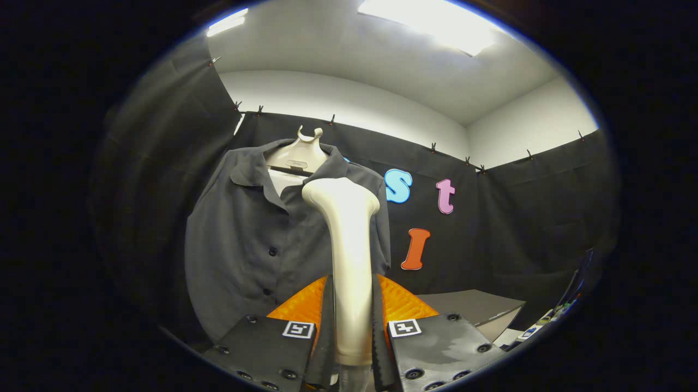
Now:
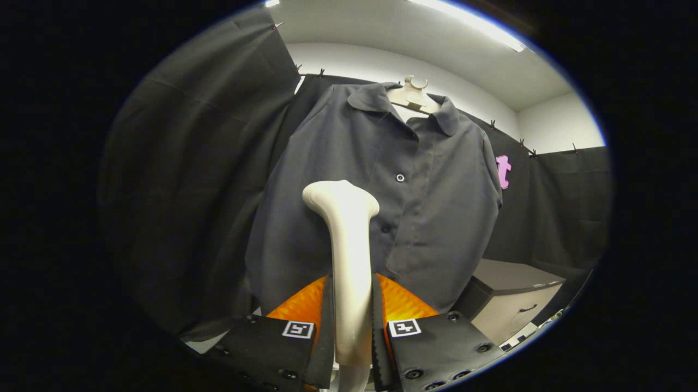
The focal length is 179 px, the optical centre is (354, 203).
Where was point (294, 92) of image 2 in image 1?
[234, 133]
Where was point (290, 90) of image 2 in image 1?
[230, 131]
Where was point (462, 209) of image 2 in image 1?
hidden
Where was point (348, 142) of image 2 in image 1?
[231, 220]
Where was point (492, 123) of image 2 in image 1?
[432, 146]
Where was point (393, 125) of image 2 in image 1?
[266, 201]
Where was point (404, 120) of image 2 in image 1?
[279, 191]
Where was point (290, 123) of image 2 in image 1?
hidden
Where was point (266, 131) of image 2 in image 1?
[205, 177]
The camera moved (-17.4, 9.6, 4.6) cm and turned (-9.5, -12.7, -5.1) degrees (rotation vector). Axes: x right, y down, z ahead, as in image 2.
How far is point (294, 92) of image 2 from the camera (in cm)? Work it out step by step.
In image 1: (234, 133)
Lens distortion: too large to triangulate
Depth ≈ 107.4 cm
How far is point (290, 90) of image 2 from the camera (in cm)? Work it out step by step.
In image 1: (230, 131)
Lens distortion: too large to triangulate
Depth ≈ 100.8 cm
